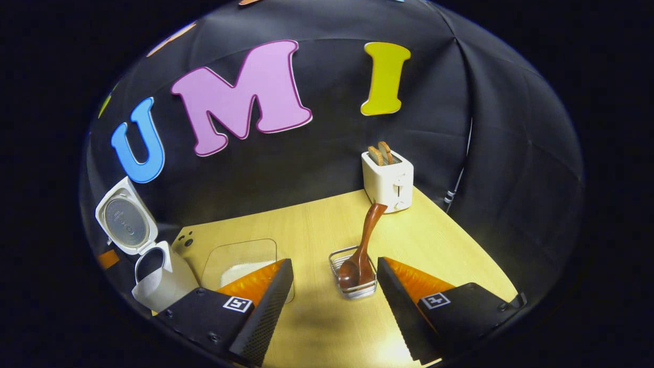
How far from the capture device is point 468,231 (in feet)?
1.768

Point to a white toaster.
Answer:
[388, 177]

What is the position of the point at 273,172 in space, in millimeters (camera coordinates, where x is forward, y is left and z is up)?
(540, 175, 42)

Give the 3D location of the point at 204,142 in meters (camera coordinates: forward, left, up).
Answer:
(0.381, 0.350, 0.139)

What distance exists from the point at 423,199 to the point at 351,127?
0.379m

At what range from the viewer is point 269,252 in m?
0.399

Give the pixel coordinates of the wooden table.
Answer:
(306, 227)

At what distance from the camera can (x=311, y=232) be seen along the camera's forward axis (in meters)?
0.506

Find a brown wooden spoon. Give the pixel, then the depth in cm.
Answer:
(363, 243), 28.4 cm

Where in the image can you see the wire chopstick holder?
[358,294]

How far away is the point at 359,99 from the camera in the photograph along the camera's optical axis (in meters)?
0.444

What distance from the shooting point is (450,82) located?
39.8 cm

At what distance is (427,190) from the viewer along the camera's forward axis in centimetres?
67.1

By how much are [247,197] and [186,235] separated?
16.02 inches

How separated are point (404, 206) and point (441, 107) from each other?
1.467ft

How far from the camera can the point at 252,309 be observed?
6.1 cm

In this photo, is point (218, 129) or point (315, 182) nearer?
point (218, 129)

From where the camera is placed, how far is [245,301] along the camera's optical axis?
0.064 m

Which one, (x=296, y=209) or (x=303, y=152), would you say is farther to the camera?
(x=296, y=209)

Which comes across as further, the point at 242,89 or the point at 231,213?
the point at 231,213

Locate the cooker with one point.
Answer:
(160, 283)

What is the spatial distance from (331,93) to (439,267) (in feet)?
1.904
